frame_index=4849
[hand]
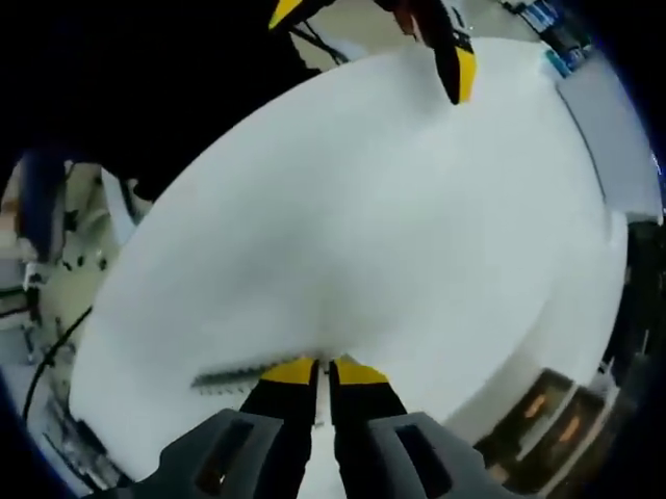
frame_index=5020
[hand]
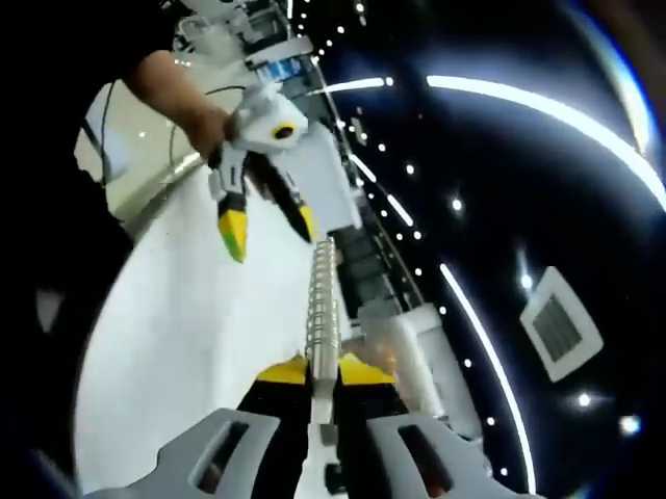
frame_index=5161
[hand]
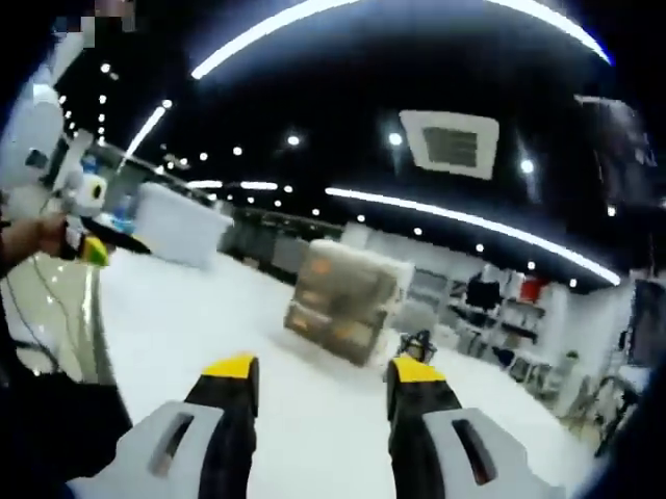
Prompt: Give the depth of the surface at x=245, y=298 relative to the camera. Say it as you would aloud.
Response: sixty-seven centimetres

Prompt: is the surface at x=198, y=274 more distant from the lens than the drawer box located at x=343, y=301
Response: yep

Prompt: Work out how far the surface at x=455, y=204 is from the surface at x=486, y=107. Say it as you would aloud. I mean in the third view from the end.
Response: thirteen centimetres

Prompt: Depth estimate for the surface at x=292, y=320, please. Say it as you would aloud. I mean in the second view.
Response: forty-seven centimetres

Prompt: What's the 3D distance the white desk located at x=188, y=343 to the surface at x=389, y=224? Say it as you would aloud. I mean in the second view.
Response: six hundred twenty-nine centimetres

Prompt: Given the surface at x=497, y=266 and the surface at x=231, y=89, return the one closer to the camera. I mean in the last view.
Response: the surface at x=231, y=89

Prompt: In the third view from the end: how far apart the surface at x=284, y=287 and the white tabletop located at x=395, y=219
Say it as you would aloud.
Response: eight centimetres

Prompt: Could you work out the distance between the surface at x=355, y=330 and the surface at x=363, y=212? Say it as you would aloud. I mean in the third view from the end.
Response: seven centimetres

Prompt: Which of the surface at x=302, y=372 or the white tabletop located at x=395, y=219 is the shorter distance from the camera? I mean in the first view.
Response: the surface at x=302, y=372

